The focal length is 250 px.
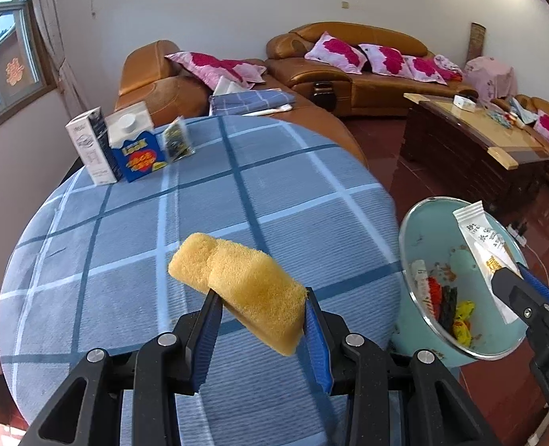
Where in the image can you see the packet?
(485, 250)

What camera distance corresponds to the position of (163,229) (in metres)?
0.264

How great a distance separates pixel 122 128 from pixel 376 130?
189.2cm

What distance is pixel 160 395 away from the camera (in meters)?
0.047

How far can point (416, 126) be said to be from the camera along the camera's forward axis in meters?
1.237

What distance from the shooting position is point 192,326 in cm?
8.3

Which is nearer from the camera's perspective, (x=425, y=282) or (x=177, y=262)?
(x=177, y=262)

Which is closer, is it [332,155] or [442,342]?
[442,342]

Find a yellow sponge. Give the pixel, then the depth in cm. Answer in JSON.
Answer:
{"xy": [240, 286], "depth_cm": 10.3}

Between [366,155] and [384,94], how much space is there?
2.346 feet

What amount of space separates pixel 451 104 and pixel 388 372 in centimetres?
176.0

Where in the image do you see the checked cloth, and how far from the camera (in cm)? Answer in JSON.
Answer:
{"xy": [120, 230], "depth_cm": 26.8}

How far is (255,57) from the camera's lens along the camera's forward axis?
2119 mm

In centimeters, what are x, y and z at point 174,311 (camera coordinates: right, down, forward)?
(-8.7, 7.6, 19.2)

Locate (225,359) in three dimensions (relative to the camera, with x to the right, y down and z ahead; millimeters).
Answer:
(-35, 99, 157)

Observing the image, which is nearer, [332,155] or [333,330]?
[333,330]

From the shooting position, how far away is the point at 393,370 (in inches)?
2.53

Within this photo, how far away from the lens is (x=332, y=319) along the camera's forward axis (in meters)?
0.093

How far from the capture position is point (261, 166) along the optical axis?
0.330 m

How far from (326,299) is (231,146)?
0.949 feet
